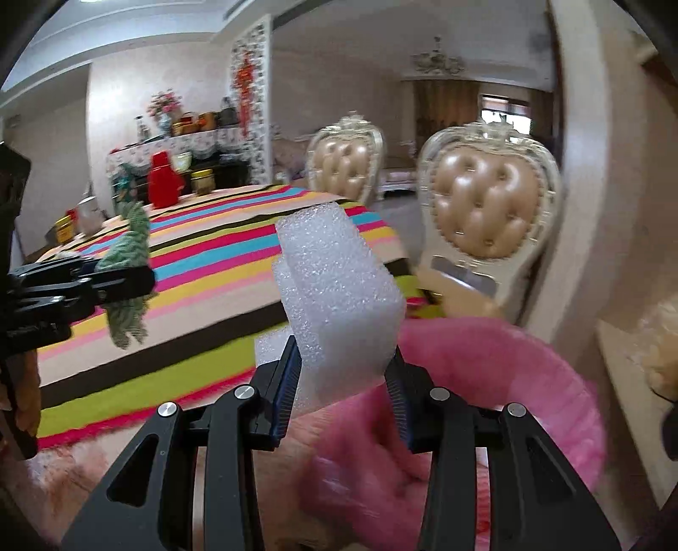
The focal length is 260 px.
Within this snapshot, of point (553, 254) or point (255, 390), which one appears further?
point (553, 254)

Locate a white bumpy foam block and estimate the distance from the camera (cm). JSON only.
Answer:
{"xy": [339, 292], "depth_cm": 7.1}

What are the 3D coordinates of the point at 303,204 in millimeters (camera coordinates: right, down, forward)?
(-109, -216, 727)

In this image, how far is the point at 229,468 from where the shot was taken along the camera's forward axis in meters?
0.04

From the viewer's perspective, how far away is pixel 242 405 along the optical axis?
7.0cm

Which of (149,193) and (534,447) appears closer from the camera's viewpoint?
(534,447)

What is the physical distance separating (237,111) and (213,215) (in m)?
2.55

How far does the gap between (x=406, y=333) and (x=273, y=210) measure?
0.57 metres

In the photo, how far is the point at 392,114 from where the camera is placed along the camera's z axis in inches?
180.28

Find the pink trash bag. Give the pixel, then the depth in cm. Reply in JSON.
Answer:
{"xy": [530, 360], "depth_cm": 22.4}

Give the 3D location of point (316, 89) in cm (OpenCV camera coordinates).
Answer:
(-38.6, -293.4, 324.4)

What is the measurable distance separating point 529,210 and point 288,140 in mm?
3358

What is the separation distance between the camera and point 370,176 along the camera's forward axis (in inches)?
47.19

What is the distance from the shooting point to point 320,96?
334.3cm

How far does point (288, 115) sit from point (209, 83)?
4.184 feet

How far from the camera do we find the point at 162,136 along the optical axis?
1965 mm

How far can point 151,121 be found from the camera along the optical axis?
1880 mm

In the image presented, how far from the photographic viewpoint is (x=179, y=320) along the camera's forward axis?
0.27 metres

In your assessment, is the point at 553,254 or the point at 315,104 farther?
the point at 315,104
